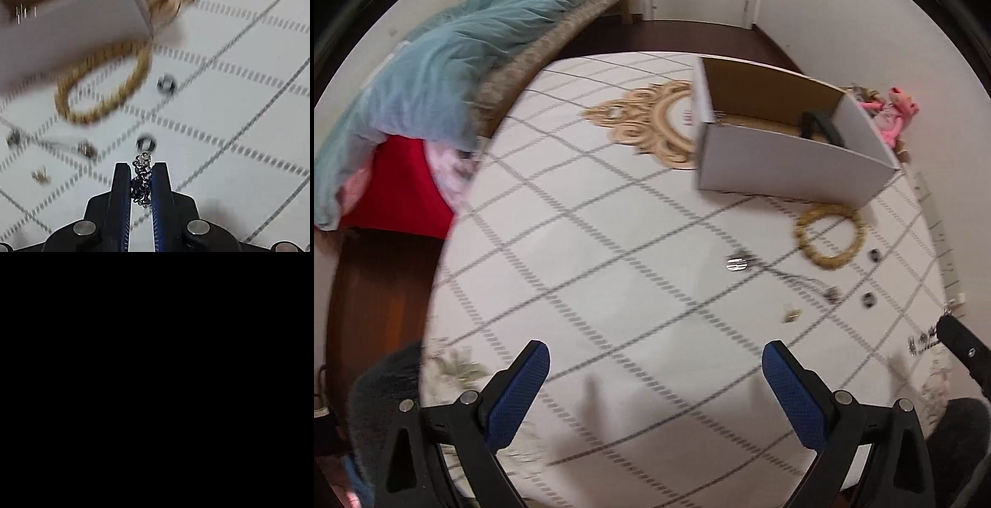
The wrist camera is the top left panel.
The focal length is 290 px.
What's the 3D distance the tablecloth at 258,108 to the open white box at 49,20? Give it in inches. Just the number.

6.7

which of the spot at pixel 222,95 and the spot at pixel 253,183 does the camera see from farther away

spot at pixel 222,95

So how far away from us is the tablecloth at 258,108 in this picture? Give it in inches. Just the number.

7.7

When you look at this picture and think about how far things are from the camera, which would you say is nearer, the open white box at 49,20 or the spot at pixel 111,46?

open white box at 49,20

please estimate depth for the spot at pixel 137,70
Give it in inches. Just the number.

9.0

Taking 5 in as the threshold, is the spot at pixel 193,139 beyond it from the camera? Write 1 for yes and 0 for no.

1

